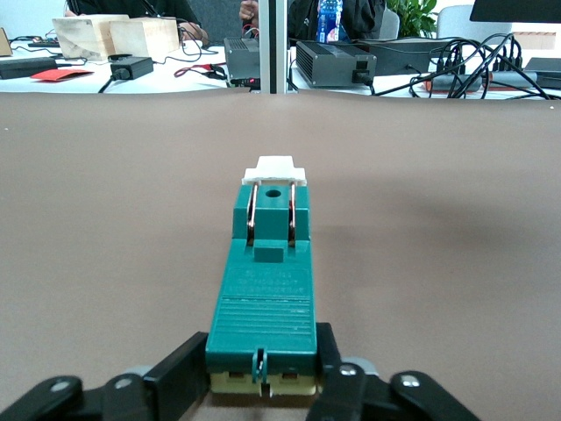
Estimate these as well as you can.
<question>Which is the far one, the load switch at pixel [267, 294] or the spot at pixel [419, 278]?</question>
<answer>The spot at pixel [419, 278]</answer>
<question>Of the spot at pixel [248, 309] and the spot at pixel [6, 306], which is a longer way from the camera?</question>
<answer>The spot at pixel [6, 306]</answer>
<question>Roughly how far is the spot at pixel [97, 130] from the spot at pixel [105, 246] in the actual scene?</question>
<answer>26 cm</answer>
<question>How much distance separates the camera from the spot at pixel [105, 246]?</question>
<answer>22 cm</answer>
